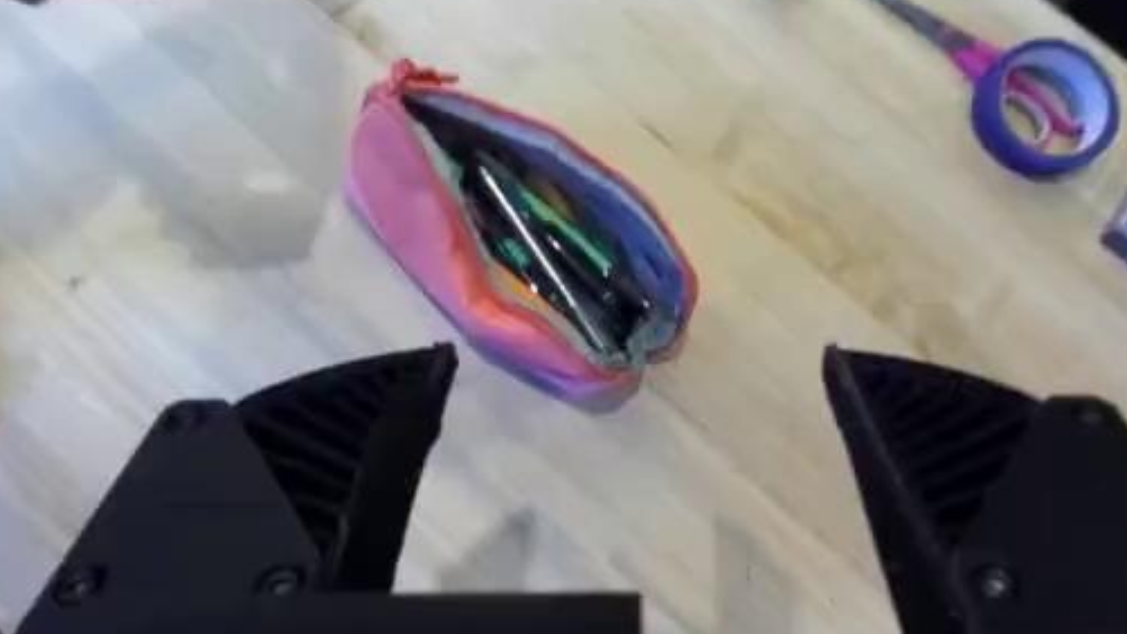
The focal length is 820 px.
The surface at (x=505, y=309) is seven centimetres above the work surface.
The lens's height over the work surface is forty-eight centimetres.
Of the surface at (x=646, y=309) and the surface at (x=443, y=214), the surface at (x=646, y=309) is lower.
